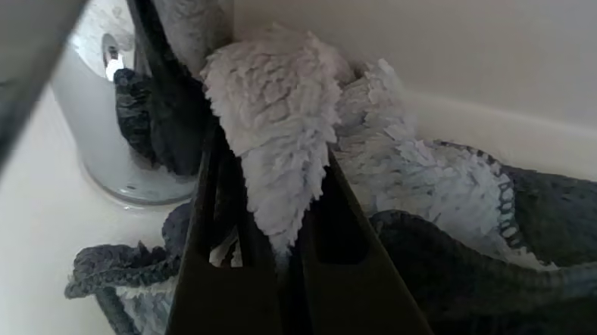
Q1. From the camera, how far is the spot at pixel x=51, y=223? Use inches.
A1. Roughly 5.9 in

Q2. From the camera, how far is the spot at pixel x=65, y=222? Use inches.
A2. Roughly 5.9 in

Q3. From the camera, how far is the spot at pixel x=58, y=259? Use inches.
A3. Roughly 6.2 in

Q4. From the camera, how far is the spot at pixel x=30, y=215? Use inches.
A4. Roughly 5.9 in

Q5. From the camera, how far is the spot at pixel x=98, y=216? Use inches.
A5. Roughly 6.0 in

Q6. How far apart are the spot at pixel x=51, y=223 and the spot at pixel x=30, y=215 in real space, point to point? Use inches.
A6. Roughly 0.3 in

